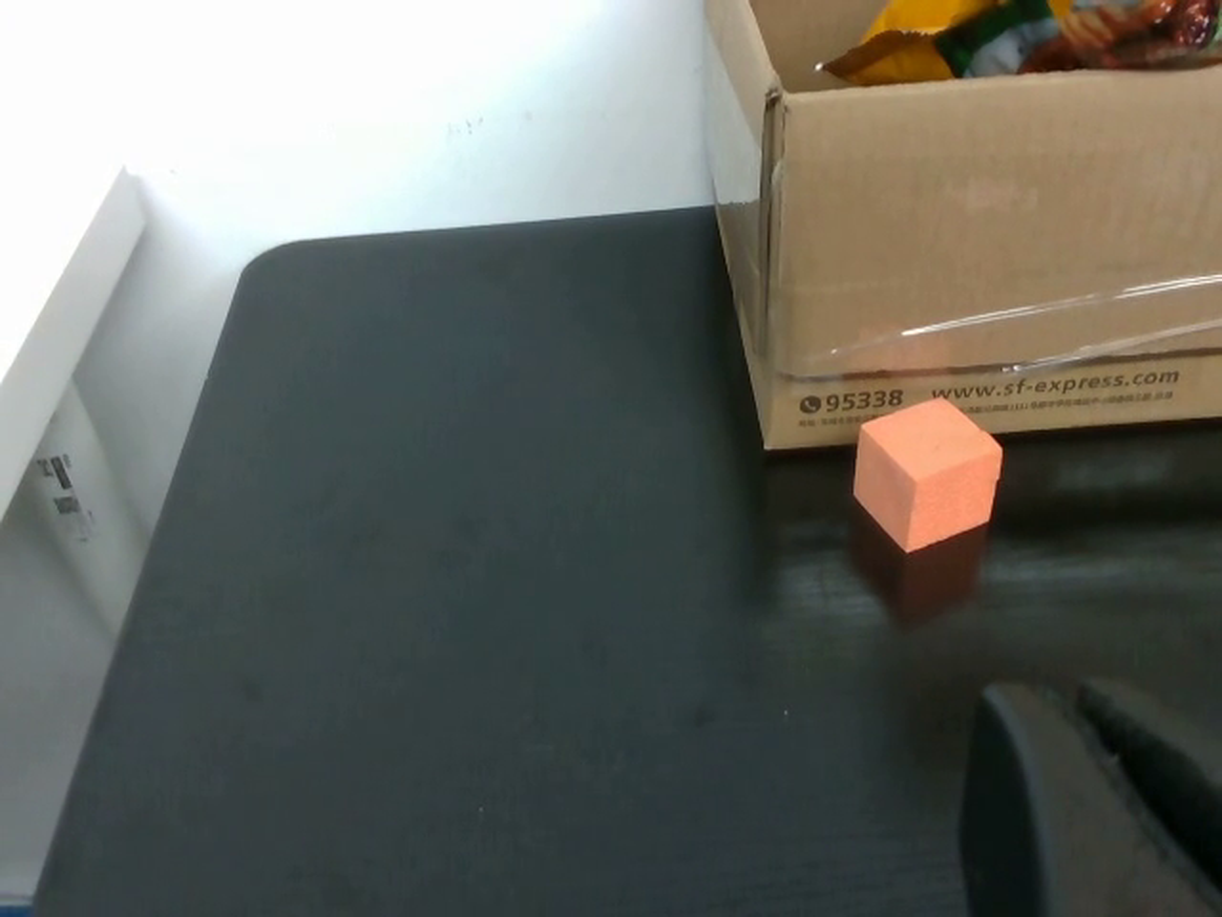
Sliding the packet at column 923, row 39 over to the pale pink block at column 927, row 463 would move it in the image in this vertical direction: down.
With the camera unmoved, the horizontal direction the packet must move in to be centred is left.
